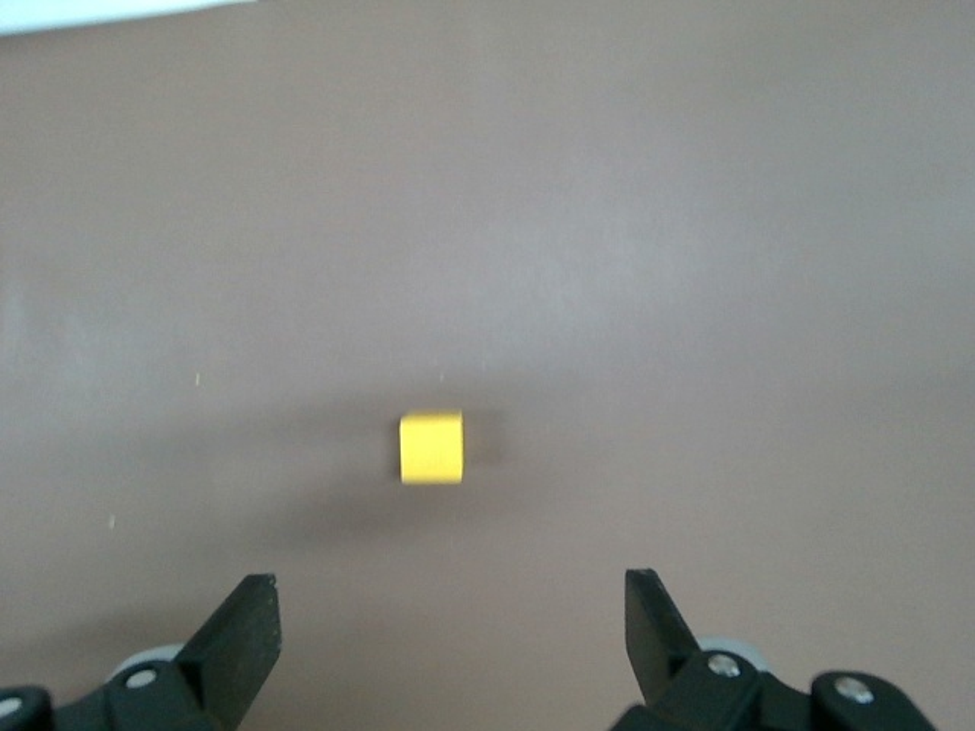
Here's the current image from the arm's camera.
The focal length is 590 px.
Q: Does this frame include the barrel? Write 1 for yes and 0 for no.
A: 0
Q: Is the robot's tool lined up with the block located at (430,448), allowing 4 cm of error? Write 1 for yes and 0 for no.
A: 0
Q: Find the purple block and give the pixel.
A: can't see any purple block
